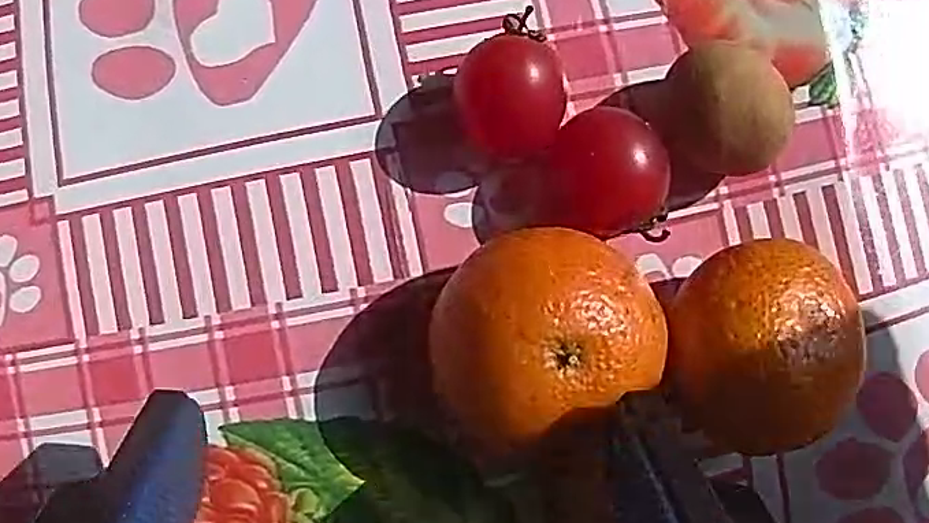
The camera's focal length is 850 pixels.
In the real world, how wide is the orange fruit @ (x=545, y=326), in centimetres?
3.8
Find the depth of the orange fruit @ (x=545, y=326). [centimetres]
12.5
